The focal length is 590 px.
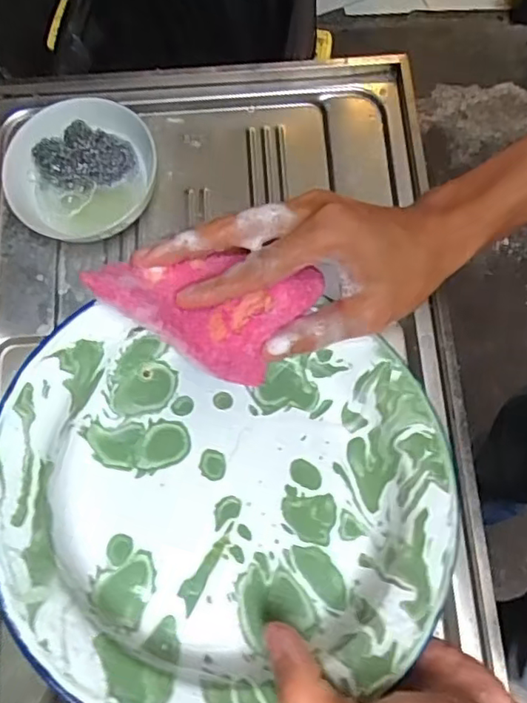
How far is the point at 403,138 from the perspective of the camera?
2.025 ft

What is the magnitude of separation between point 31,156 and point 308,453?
0.442m

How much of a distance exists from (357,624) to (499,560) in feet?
3.708

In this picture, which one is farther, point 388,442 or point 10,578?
point 388,442

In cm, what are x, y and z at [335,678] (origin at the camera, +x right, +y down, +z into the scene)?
(3.0, 13.5, 24.6)

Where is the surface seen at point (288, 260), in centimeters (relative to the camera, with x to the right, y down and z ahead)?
(1.2, -4.4, 28.5)

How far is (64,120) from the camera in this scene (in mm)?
573

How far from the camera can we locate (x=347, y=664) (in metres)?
0.250

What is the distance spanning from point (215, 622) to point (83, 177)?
1.520 feet

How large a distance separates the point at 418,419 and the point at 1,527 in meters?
0.203

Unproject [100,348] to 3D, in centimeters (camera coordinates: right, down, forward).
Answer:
(-7.9, -0.2, 28.6)

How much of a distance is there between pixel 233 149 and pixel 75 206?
0.586 feet

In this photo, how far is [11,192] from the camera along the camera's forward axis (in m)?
0.556

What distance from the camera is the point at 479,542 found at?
0.501 m

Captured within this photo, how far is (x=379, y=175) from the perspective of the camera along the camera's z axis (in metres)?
0.605

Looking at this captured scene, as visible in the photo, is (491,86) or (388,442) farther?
(491,86)

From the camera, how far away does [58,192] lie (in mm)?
590

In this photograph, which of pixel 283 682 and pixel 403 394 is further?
pixel 403 394

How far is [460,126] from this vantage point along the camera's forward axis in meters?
1.492

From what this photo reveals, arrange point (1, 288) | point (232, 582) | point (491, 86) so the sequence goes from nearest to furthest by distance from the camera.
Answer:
point (232, 582) → point (1, 288) → point (491, 86)

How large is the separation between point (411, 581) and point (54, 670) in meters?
0.156

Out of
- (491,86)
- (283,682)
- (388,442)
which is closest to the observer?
(283,682)

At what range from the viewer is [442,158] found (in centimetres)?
148.4
